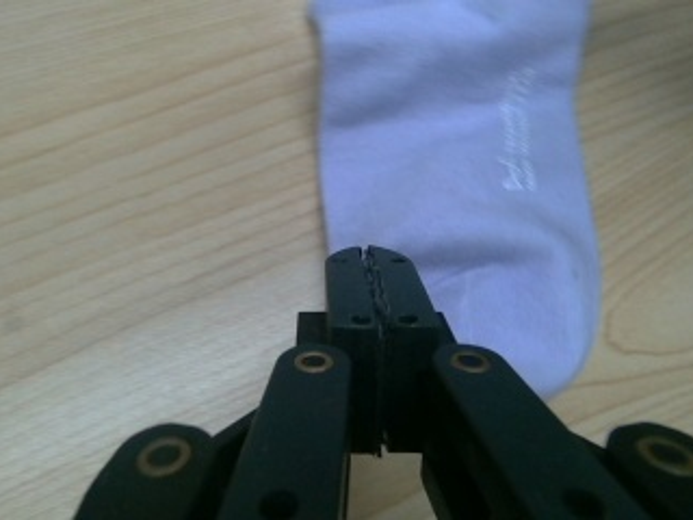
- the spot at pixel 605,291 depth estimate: 5.4 inches
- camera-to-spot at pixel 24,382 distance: 4.4 inches
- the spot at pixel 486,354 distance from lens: 2.9 inches
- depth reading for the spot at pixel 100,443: 4.3 inches
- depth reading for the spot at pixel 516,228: 4.7 inches
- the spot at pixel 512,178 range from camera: 5.2 inches
